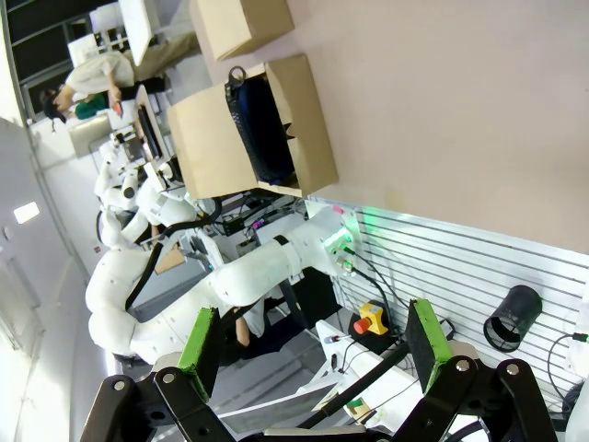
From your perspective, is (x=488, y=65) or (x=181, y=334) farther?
(x=181, y=334)

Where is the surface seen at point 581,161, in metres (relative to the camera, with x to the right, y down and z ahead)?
(0.288, -0.066, 0.245)

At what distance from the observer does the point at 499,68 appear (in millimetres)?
281

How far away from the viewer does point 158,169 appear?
79.1cm

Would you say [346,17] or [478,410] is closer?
[478,410]

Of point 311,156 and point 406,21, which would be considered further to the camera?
point 311,156

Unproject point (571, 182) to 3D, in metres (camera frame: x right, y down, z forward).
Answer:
(0.289, -0.047, 0.263)

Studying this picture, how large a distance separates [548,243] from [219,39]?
642 millimetres

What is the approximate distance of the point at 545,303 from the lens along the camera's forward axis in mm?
473

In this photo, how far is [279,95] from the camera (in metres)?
0.52

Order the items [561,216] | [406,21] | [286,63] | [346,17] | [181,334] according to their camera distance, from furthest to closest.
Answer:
[181,334] → [286,63] → [346,17] → [406,21] → [561,216]

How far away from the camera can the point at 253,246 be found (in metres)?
2.69

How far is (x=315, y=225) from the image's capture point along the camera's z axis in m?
0.90

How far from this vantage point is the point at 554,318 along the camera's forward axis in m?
0.46

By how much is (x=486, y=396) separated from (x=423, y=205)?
1.364 ft

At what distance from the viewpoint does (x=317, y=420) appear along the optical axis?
20.31 inches

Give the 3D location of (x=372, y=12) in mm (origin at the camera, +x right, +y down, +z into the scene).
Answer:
(104, -287, 377)

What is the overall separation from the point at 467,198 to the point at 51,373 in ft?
10.02

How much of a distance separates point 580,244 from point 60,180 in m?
6.76

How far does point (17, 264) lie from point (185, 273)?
313.7cm

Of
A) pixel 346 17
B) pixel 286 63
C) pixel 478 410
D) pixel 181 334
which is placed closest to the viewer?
pixel 478 410

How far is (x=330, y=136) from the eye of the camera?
22.86 inches

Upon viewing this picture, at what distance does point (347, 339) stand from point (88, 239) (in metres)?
6.05
